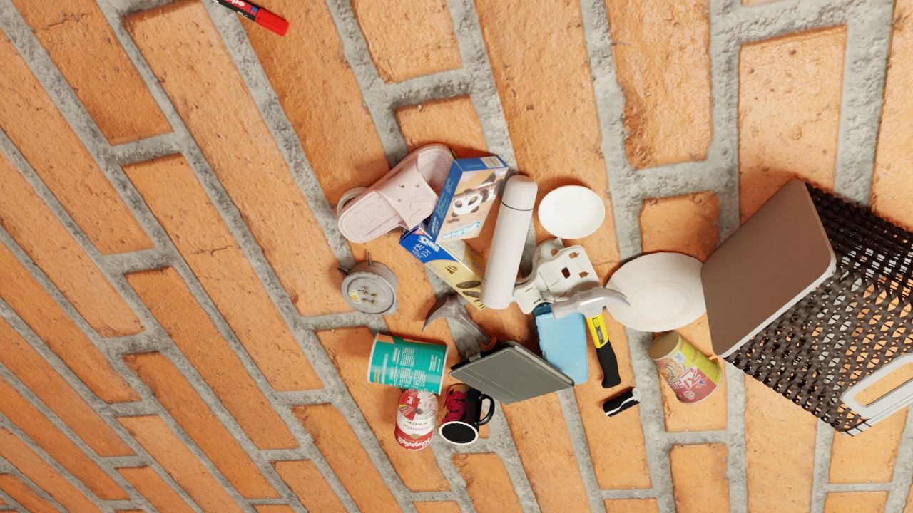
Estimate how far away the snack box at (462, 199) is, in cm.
103.4
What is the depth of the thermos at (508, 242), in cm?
106.2
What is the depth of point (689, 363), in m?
1.157
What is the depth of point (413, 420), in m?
1.385
